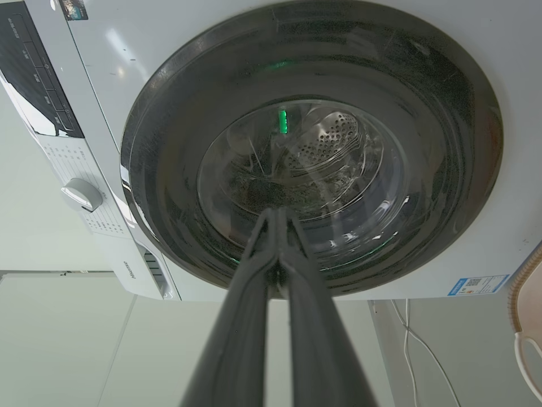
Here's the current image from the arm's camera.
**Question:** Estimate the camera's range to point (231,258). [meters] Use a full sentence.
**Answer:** In camera coordinates, point (231,258) has a depth of 0.463 m.

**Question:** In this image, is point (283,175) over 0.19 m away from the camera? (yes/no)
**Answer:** yes

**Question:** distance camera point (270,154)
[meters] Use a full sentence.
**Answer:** The camera sees point (270,154) at a depth of 0.424 m.

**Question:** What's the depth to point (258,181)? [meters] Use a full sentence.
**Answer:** Judging by eye, point (258,181) is 0.456 m from the camera.

